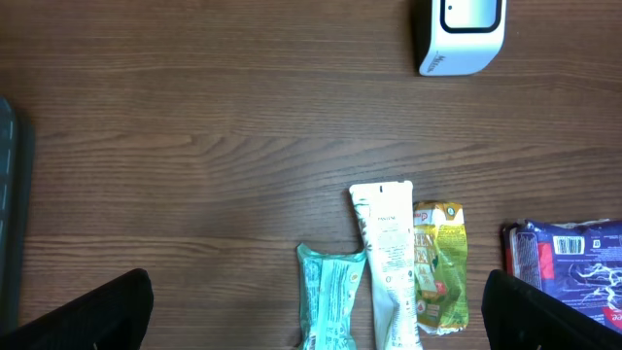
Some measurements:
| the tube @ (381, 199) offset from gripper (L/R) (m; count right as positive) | 0.078 |
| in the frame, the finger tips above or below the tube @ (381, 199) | below |
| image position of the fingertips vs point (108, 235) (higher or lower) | lower |
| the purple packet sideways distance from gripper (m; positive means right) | 0.269 |
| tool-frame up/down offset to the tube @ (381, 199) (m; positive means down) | 0.108 |
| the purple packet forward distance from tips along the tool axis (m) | 0.193 |
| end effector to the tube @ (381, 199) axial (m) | 0.237 |
